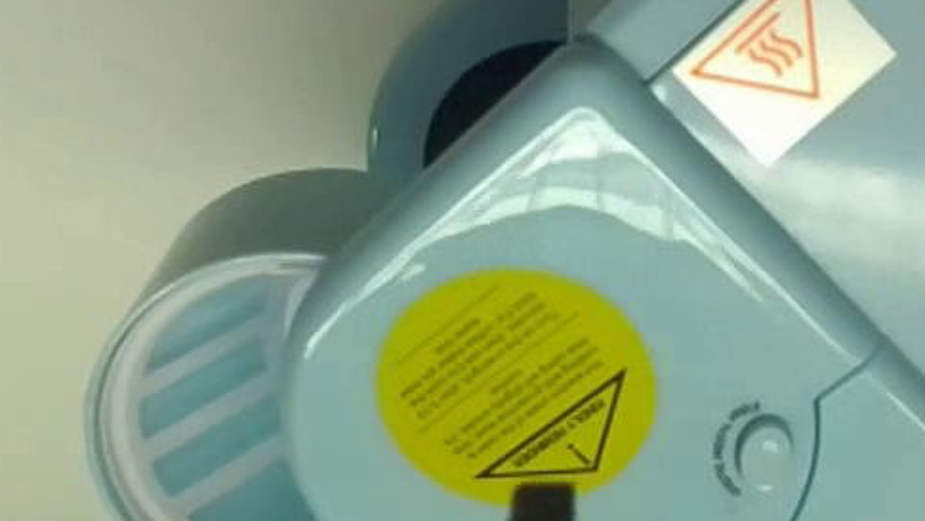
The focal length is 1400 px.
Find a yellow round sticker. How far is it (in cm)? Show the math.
Location: (513, 384)
Edge pixels: (381, 403), (650, 364)
Size in pixels = sqrt((650 - 381)^2 + (403 - 364)^2) = 272 px
Actual size: about 6.4 cm
Distance = focal length * actual size / size in pixels = 1400 * 6.4 / 272 = 32.9 cm
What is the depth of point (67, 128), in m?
0.51
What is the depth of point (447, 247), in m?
0.31
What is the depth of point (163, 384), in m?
0.36
